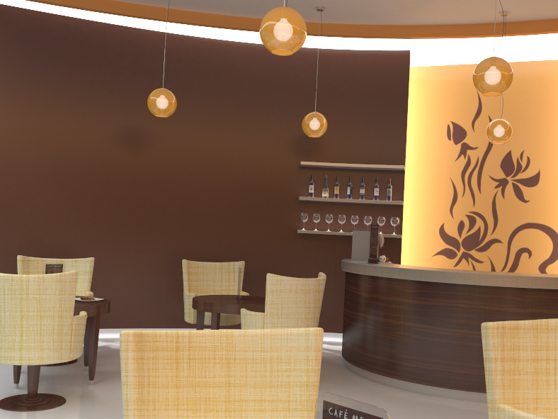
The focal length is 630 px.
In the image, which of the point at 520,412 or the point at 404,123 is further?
the point at 404,123

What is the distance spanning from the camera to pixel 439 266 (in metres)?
8.58

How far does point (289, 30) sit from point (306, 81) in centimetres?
442

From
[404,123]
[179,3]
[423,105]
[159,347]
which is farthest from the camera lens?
[423,105]

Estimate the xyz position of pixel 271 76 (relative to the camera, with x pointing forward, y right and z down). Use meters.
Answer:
(8.23, -0.10, -1.72)

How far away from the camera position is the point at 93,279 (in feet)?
25.0

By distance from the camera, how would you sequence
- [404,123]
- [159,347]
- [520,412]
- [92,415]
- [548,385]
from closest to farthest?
[159,347] → [520,412] → [548,385] → [92,415] → [404,123]

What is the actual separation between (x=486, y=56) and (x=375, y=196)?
2.52 meters

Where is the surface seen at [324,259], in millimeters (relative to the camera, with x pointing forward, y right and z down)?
(8155, 596, 656)

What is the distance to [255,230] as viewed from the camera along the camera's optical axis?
8.14 m

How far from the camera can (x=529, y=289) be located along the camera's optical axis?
522cm

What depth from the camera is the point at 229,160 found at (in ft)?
26.6

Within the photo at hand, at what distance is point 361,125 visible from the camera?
819 cm

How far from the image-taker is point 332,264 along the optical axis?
8142 millimetres

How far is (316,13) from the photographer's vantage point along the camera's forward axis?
24.8 feet

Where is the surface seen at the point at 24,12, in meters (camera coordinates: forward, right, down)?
(7.39, -2.93, -2.26)

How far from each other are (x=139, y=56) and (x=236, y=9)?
1342 millimetres

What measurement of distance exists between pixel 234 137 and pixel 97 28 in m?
2.09

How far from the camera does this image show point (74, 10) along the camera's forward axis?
25.0 ft

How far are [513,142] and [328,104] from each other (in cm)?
252

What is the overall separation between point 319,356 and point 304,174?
6015 millimetres

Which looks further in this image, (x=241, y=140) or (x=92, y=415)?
(x=241, y=140)
